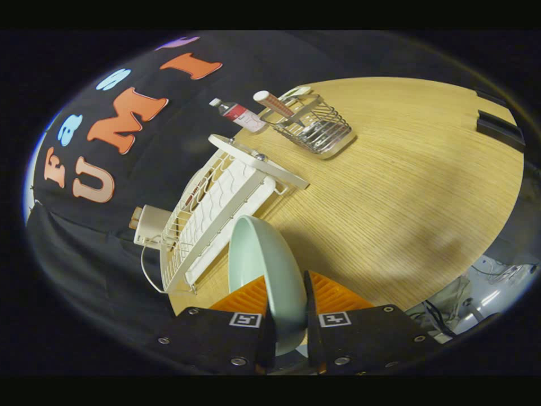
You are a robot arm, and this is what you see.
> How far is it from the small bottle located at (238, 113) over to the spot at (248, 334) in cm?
Roughly 54cm.
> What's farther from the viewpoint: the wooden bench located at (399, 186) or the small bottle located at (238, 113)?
The small bottle.
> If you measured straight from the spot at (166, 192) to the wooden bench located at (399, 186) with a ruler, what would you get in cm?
Roughly 93cm.
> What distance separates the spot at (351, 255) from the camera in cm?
Roughly 17cm.
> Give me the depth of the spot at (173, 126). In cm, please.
Roughly 65cm.
